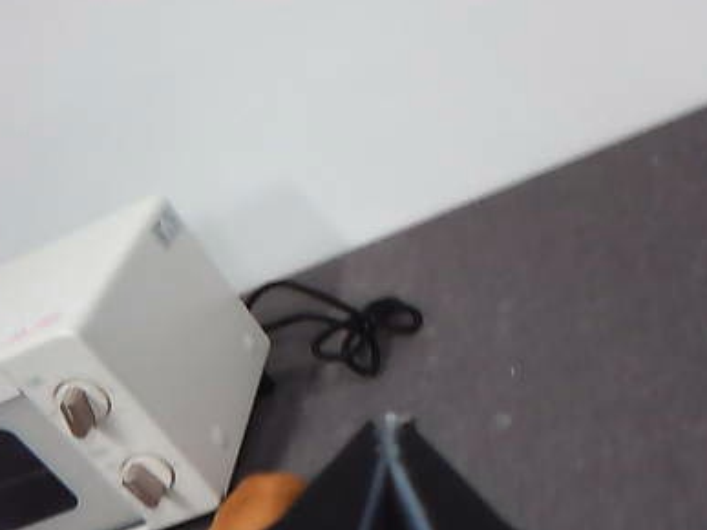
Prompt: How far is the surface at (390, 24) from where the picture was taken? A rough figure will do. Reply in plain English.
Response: In camera coordinates, the surface at (390, 24) has a depth of 78 centimetres.

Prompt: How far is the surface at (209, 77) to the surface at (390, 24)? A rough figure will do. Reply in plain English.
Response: The segment joining the surface at (209, 77) and the surface at (390, 24) has a length of 19 centimetres.

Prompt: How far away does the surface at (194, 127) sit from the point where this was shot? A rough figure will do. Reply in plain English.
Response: The camera's distance to the surface at (194, 127) comes out to 86 centimetres.

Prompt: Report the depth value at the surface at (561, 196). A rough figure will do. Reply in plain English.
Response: Along the camera's viewing axis, the surface at (561, 196) is 78 centimetres out.

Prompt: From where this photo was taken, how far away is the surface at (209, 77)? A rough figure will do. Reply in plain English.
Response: The camera sees the surface at (209, 77) at a depth of 83 centimetres.

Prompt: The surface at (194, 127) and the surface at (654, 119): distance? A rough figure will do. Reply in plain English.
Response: The estimated distance from the surface at (654, 119) to the surface at (194, 127) is 46 centimetres.

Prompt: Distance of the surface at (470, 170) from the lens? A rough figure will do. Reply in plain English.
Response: The image puts the surface at (470, 170) at a depth of 85 centimetres.

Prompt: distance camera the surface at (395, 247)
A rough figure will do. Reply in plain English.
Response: The surface at (395, 247) has a depth from the camera of 87 centimetres.

